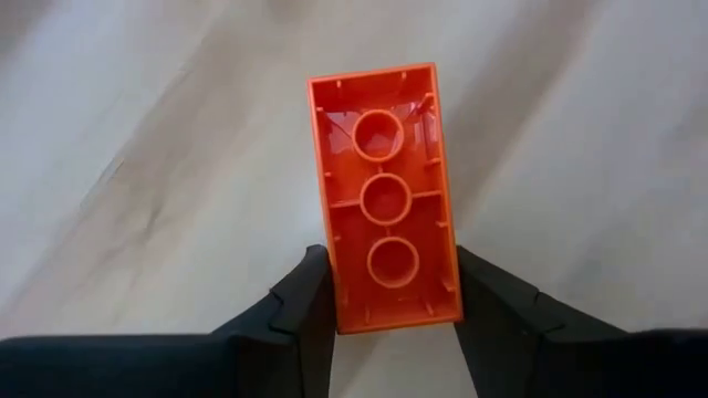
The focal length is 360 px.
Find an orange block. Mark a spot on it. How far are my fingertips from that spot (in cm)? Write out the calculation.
Where the fingertips would meet: pixel (390, 264), depth ~ 11.0 cm
Orange block: pixel (374, 108), depth ~ 9.5 cm
Ahead = object depth - fingertip depth = 9.5 - 11.0 = -1.5 cm
Right of the fingertips ~ -0.6 cm
Down from the fingertips ~ -4.4 cm
Distance = sqrt(ahead**2 + right**2 + down**2) = sqrt((-1.5)**2 + (-0.6)**2 + (-4.4)**2) = 4.7 cm
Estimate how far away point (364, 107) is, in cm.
9.5
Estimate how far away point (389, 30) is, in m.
0.143
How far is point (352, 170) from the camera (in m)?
0.093
